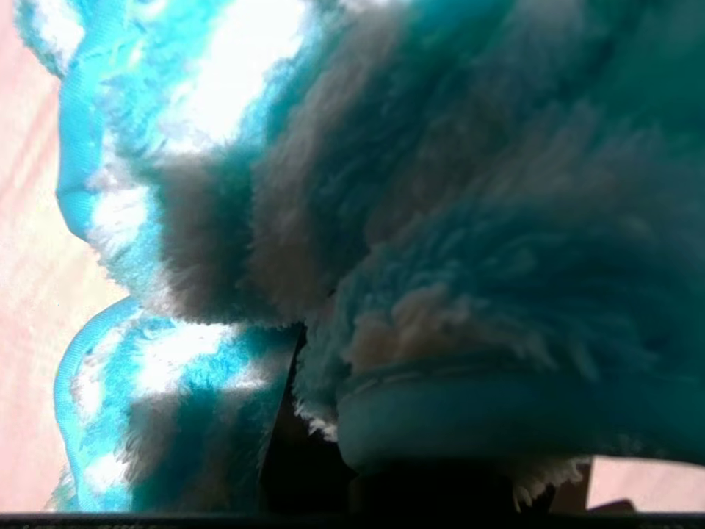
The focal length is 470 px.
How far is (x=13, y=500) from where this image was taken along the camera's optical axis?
0.150 m

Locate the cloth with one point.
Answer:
[459,221]

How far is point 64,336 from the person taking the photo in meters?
0.142

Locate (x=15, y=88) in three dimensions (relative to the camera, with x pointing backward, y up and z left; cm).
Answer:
(-13.1, 5.0, 9.6)

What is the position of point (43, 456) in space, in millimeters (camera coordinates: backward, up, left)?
(-149, -62, 100)

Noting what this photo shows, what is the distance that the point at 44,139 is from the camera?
0.437ft

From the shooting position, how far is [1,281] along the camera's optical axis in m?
0.139

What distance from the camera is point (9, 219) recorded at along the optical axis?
0.448 ft

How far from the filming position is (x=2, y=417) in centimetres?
14.5

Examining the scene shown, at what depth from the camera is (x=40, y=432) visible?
147mm

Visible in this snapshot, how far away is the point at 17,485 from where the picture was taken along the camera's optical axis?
149mm
